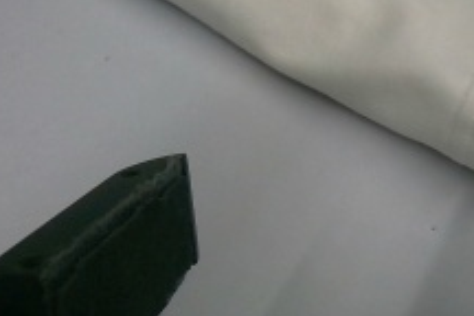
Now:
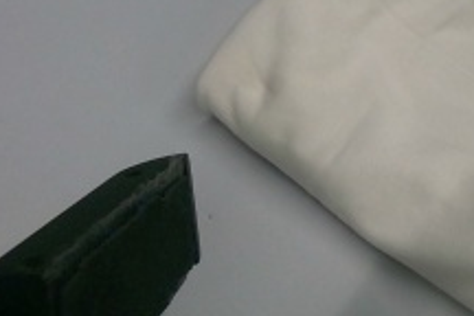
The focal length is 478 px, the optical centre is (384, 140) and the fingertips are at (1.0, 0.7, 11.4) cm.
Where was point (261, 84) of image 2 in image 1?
out of view
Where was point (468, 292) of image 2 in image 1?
[381, 105]
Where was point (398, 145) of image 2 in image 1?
out of view
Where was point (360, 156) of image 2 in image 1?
out of view
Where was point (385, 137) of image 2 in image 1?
out of view
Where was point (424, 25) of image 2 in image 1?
out of view
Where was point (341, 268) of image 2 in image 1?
[250, 100]
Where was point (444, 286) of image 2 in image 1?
[357, 105]
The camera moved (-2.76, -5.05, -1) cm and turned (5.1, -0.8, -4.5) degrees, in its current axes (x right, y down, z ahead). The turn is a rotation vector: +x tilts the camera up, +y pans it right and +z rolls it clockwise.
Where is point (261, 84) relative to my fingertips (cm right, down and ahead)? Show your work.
Match in image 1: out of view, so can't triangulate
Depth by eye ~ 19.1 cm
Right of the camera = (x - centre x) * depth / focal length = (261 - 384) * 19.1 / 478 = -4.9 cm
Down from the camera = (y - centre y) * depth / focal length = (84 - 140) * 19.1 / 478 = -2.2 cm
From the fingertips = (right, down, depth) - fingertips = (-4.9, -2.2, 19.1) - (1.0, 0.7, 11.4) = (-5.9, -2.9, 7.7) cm
Between the fingers? no
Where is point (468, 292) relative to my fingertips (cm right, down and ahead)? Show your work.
Match in image 1: (381, 105)
Lens distortion: small
Corrected for the turn = (381, 105) rotated by (-5.1, 0.8, 4.5) degrees = (389, 148)
Parallax in y = 148 - 292 = -144 px
Pixels from centre = 148 - 140 = 8 px
Depth = (focal length * move down - pixels from centre * move ahead) / parallax = (478 * (-5.05) - 8 * (-1)) / (-144) = (-2413.9 - (-8)) / (-144) = -2405.9 / (-144) = 16.7 cm
Right of the camera = (x - centre x) * depth / focal length = (468 - 384) * 16.7 / 478 = 2.9 cm
Down from the camera = (y - centre y) * depth / focal length = (292 - 140) * 16.7 / 478 = 5.3 cm
From the fingertips = (right, down, depth) - fingertips = (2.9, 5.3, 16.7) - (1.0, 0.7, 11.4) = (1.9, 4.6, 5.3) cm
Between the fingers? no
